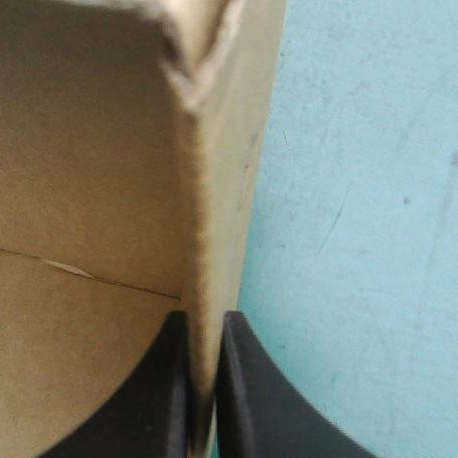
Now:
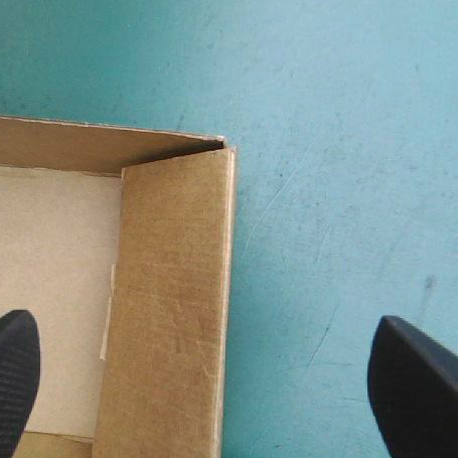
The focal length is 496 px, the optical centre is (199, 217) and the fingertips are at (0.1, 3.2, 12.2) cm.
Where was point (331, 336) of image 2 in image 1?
[344, 222]
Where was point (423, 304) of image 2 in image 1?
[450, 182]
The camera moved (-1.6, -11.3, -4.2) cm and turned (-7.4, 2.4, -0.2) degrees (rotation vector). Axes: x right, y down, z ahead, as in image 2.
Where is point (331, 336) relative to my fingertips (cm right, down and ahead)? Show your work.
Match in image 1: (344, 222)
Lens distortion: small
Corrected for the turn = (344, 222) rotated by (7.4, -2.4, 0.2) degrees = (323, 158)
Shift in y = 158 - 336 = -178 px
Pixels from centre = 158 - 217 = -59 px
Depth = (focal length * move down - pixels from centre * move ahead) / shift = (496 * (-11.3) - (-59) * (-4.2)) / (-178) = (-5604.8 - 247.8) / (-178) = -5852.6 / (-178) = 32.9 cm
Right of the camera = (x - centre x) * depth / focal length = (331 - 199) * 32.9 / 496 = 8.8 cm
Down from the camera = (y - centre y) * depth / focal length = (336 - 217) * 32.9 / 496 = 7.9 cm
Offset = (right, down, depth) - fingertips = (8.8, 7.9, 32.9) - (0.1, 3.2, 12.2) = (8.7, 4.7, 20.7) cm
Would closing now pinch that exact spot? no
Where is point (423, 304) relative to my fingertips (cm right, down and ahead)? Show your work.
Match in image 1: (450, 182)
Lens distortion: small
Corrected for the turn = (450, 182) rotated by (7.4, -2.4, 0.2) degrees = (429, 119)
Shift in y = 119 - 304 = -185 px
Pixels from centre = 119 - 217 = -98 px
Depth = (focal length * move down - pixels from centre * move ahead) / shift = (496 * (-11.3) - (-98) * (-4.2)) / (-185) = (-5604.8 - 411.6) / (-185) = -6016.4 / (-185) = 32.5 cm
Right of the camera ≈ 14.5 cm
Down from the camera ≈ 5.7 cm
Offset = (right, down, depth) - fingertips = (14.5, 5.7, 32.5) - (0.1, 3.2, 12.2) = (14.4, 2.5, 20.3) cm
Would closing now pinch that exact spot? no
